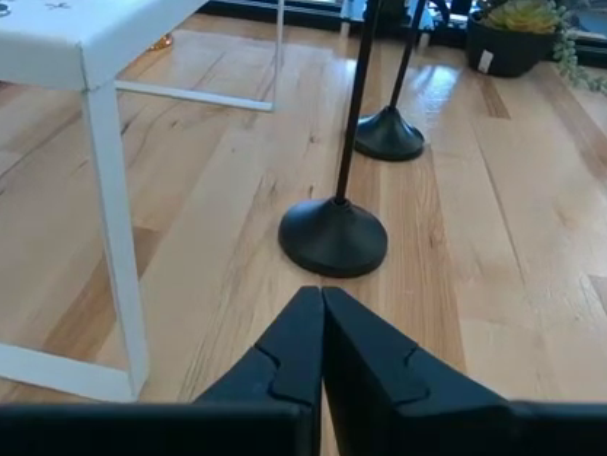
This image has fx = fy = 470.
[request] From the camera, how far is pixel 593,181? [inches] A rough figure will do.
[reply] 16 inches.
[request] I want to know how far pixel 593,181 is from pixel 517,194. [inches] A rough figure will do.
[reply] 3 inches.
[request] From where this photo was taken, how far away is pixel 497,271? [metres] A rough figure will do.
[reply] 0.31 metres.
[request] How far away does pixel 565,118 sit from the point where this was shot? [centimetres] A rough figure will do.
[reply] 51 centimetres.
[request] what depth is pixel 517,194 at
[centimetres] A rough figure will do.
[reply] 38 centimetres.
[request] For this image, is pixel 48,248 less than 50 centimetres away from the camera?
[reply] Yes.
